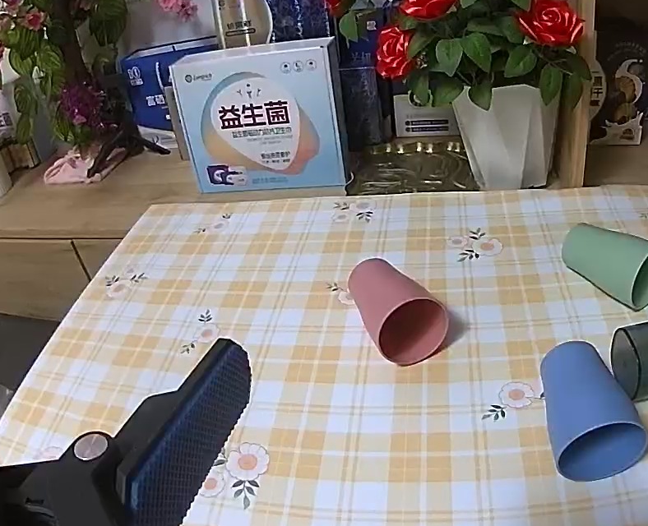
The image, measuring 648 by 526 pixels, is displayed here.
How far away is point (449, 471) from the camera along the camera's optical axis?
369 mm

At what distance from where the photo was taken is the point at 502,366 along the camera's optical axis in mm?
441

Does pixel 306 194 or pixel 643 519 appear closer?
pixel 643 519

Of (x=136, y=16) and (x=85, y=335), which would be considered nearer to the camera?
(x=85, y=335)

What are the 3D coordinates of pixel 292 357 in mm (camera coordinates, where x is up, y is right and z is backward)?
(-94, -34, -503)

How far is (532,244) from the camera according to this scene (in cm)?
57.8

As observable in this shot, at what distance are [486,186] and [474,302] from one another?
0.939 ft

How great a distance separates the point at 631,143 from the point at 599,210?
303 mm

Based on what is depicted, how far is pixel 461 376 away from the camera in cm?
44.3

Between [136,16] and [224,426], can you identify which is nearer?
[224,426]

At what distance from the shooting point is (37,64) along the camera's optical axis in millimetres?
943

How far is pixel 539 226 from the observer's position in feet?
1.979

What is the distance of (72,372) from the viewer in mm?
526

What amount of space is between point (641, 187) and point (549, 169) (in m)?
0.147

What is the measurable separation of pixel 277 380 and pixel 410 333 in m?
0.138

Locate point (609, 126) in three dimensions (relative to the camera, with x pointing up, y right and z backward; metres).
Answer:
(0.240, 0.508, -0.781)

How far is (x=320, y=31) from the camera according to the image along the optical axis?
2.590ft

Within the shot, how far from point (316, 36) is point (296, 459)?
0.668m

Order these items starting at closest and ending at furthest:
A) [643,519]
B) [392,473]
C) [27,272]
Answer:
[643,519]
[392,473]
[27,272]

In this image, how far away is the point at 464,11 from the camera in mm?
530

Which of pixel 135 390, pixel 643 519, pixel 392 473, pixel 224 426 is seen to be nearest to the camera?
pixel 224 426

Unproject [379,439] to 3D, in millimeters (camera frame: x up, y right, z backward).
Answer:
(-149, 40, -408)

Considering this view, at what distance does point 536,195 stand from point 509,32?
0.246 metres
